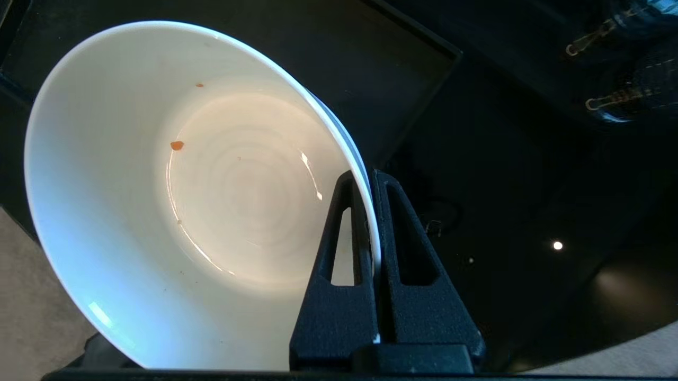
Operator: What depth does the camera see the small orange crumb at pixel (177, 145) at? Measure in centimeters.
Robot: It's about 14.5 cm away.
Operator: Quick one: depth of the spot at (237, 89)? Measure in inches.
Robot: 5.2 in.
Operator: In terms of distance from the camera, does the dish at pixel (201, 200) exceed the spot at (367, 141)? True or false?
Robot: False
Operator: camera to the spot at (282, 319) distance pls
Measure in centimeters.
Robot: Looks like 15.1 cm.
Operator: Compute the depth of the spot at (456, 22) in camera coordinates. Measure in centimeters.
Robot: Depth: 26.9 cm.
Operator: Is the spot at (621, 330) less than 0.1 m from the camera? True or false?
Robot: False
